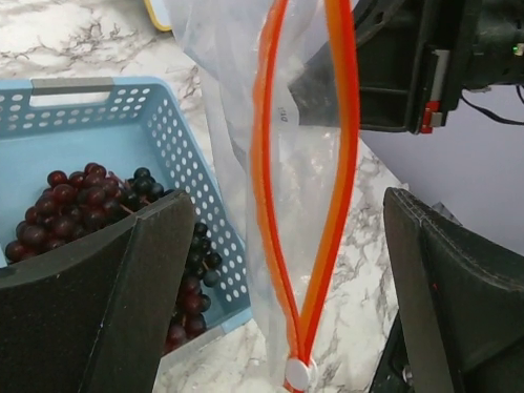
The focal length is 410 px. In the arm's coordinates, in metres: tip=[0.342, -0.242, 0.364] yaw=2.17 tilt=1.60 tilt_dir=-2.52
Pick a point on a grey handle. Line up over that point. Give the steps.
Grey handle: at (47, 85)
Spot straight below the gripper: (69, 385)
Error right in the image ≈ -0.122 m
Error up in the image ≈ 0.231 m
Image right, in the arm's axes = (cos(yaw), sin(yaw)) = (cos(2.17), sin(2.17)) = (-0.564, 0.826)
Image up, in the arm's axes = (-sin(yaw), cos(yaw)) = (-0.826, -0.564)
Move = error right × image right + error up × image up = -0.122 × (-0.564, 0.826) + 0.231 × (-0.826, -0.564) = (-0.122, -0.231) m
Goal = tip + move = (0.342, -0.242) + (-0.122, -0.231) = (0.220, -0.473) m
Length of the move = √((-0.122)² + (-0.231)²) = 0.261 m
Lined up to begin with (within 0.02 m)? 0.261 ≥ 0.02, so no
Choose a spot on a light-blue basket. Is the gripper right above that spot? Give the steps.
Light-blue basket: at (36, 127)
Spot straight below the gripper: (69, 385)
Error right in the image ≈ -0.120 m
Error up in the image ≈ 0.227 m
Image right, in the arm's axes = (cos(yaw), sin(yaw)) = (cos(2.17), sin(2.17)) = (-0.564, 0.826)
Image up, in the arm's axes = (-sin(yaw), cos(yaw)) = (-0.826, -0.564)
Move = error right × image right + error up × image up = -0.120 × (-0.564, 0.826) + 0.227 × (-0.826, -0.564) = (-0.120, -0.227) m
Goal = tip + move = (0.342, -0.242) + (-0.120, -0.227) = (0.222, -0.469) m
Length of the move = √((-0.120)² + (-0.227)²) = 0.257 m
Lined up (within 0.02 m)? 0.257 ≥ 0.02, so no
